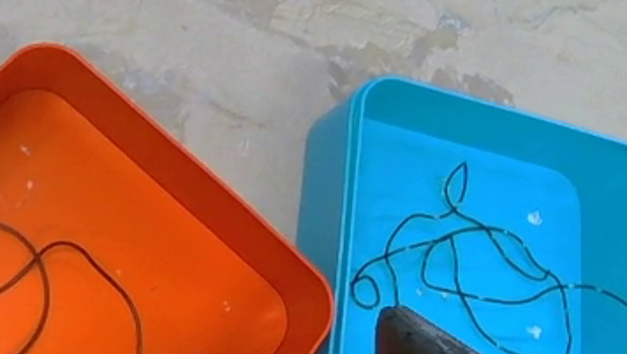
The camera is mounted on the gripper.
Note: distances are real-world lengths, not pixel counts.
I'd like to know the distance between the spot at pixel <527, 118> and the spot at pixel <333, 55>. Reply in plain English. Somewhere around 112 mm.
camera to the spot at pixel <522, 323> distance pls
Reply in plain English. Estimated at 449 mm.
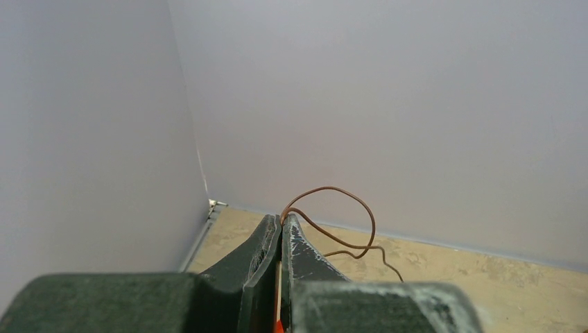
I'd like to know the distance between the spot at pixel <467, 121> and the spot at pixel <558, 297>. Reply in plain English. Somewhere around 532 mm.
camera to the spot at pixel <166, 167> distance pls
Reply in plain English. Estimated at 686 mm.
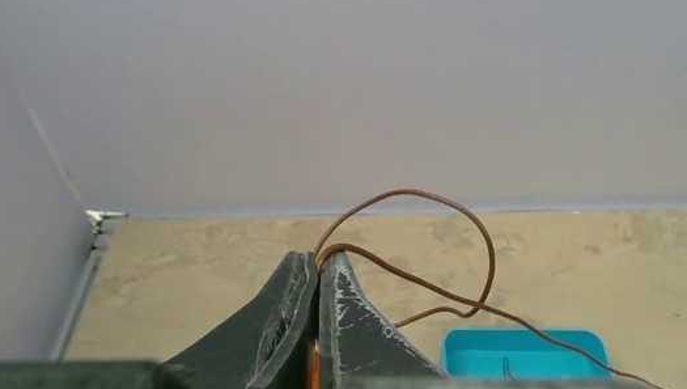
I'd like to know the distance between the spot at pixel <230, 182> and the spot at pixel <368, 351>. Reply in plain English. Somewhere around 760 mm.
camera to the spot at pixel <230, 182> distance pls
Reply in plain English. Estimated at 822 mm.
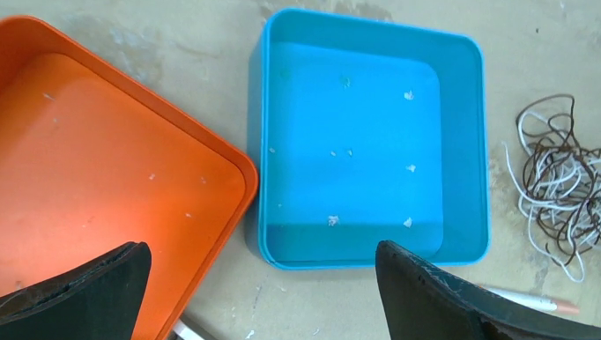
I'd like to know the distance between the spot at pixel <54, 127> and the spot at pixel <395, 101>. Reply in plain English. Somewhere around 281 mm.
camera to the spot at pixel <469, 318> distance pls
Reply in plain English. Estimated at 78 mm.
